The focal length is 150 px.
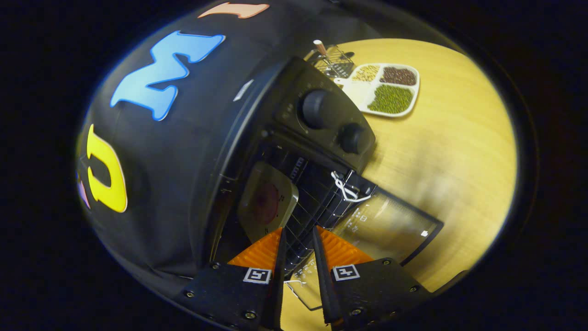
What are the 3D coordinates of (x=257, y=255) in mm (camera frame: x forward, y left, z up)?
(87, 28, -73)

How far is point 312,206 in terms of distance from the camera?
0.185m

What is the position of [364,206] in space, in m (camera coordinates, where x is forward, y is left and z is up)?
(0.199, -0.106, -0.066)

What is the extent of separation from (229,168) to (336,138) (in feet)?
0.341

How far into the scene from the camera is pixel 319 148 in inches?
5.27

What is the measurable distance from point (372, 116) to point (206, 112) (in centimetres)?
39.5

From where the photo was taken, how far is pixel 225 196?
4.11 inches

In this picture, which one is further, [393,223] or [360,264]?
[393,223]

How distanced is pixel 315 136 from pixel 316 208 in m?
0.105

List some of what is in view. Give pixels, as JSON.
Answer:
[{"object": "wooden tabletop", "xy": [450, 151]}, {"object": "wire rack", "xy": [312, 202]}, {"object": "white divided tray", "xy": [415, 89]}, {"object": "pale square plate", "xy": [268, 202]}, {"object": "small wire basket", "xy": [333, 62]}]

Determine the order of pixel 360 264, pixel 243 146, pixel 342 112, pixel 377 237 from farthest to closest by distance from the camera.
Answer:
pixel 377 237, pixel 342 112, pixel 243 146, pixel 360 264

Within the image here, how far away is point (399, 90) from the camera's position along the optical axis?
0.537 ft

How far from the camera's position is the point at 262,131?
0.096m

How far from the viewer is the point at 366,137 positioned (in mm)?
146

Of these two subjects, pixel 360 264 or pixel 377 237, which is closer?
pixel 360 264

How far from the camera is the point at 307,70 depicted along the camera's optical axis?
0.089m

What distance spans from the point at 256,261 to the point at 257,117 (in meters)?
0.112

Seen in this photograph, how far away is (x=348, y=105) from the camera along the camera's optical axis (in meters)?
0.129
